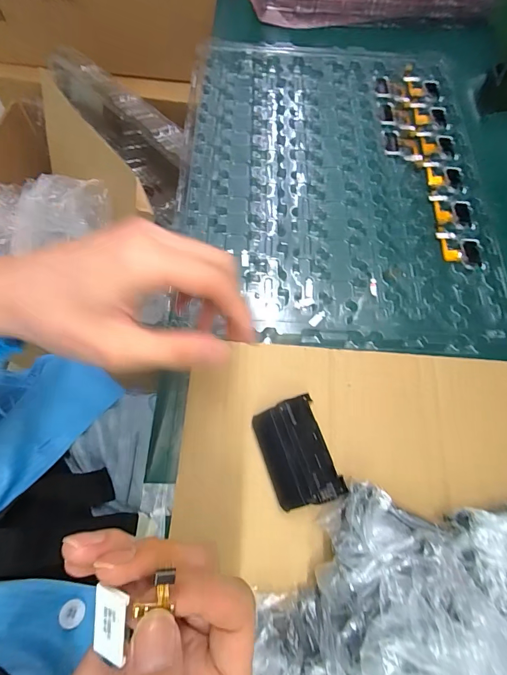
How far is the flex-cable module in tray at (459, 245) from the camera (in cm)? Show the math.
Edge pixels: (435, 236), (481, 250)
Real size: about 4.6 cm
Size in pixels = sqrt((481 - 435)^2 + (250 - 236)^2) = 48 px
Focal length: about 370 px
Distance from the camera = focal length * real size / size in pixels = 370 * 4.6 / 48 = 35.5 cm
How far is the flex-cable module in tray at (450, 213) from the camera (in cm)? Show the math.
Edge pixels: (433, 211), (471, 211)
Real size: about 3.8 cm
Size in pixels = 471 - 433 = 38 px
Distance from the camera = focal length * real size / size in pixels = 370 * 3.8 / 38 = 37.0 cm
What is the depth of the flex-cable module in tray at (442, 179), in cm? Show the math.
Edge pixels: (425, 177), (463, 178)
Real size: about 3.8 cm
Size in pixels = sqrt((463 - 425)^2 + (178 - 177)^2) = 38 px
Distance from the camera = focal length * real size / size in pixels = 370 * 3.8 / 38 = 37.0 cm
